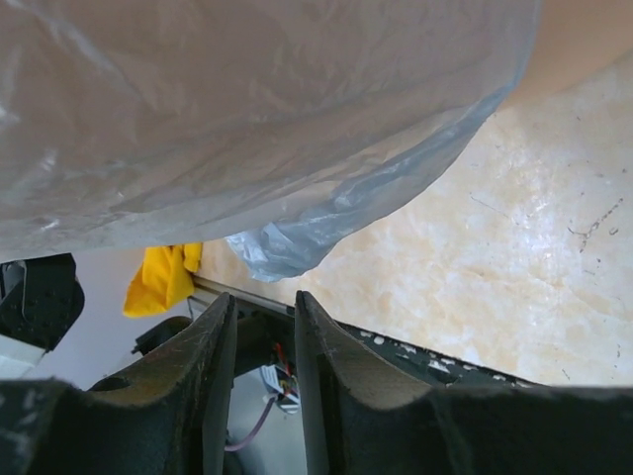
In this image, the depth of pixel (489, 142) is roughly 24.9 cm.
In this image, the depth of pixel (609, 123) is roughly 20.2 cm.
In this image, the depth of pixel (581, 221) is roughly 22.2 cm.
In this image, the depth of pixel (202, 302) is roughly 71.7 cm.
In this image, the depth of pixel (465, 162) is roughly 26.4 cm.
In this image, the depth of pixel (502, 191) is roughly 25.0 cm.
